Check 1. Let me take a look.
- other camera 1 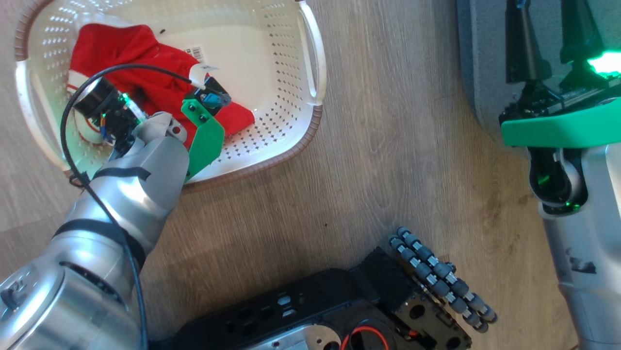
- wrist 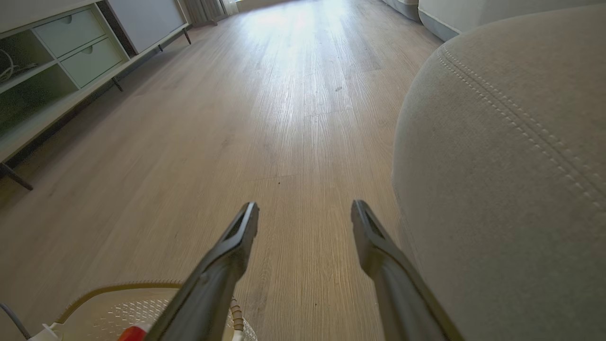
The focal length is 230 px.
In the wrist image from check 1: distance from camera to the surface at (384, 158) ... 63.0 centimeters
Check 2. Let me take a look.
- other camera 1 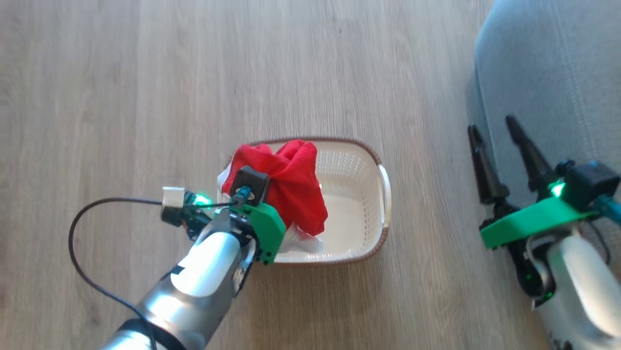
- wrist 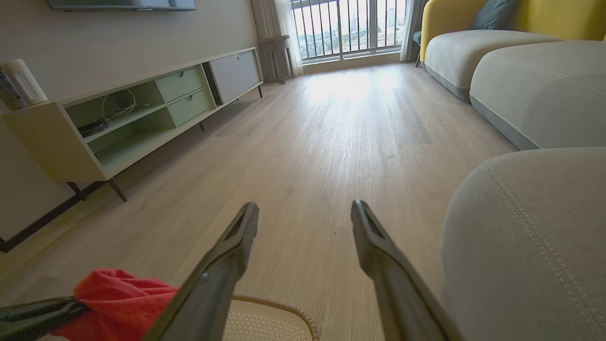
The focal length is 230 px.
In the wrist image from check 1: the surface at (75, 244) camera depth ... 64.0 centimeters
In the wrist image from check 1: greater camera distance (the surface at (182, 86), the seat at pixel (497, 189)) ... The surface at (182, 86)
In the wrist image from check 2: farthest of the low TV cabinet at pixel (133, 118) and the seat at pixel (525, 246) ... The low TV cabinet
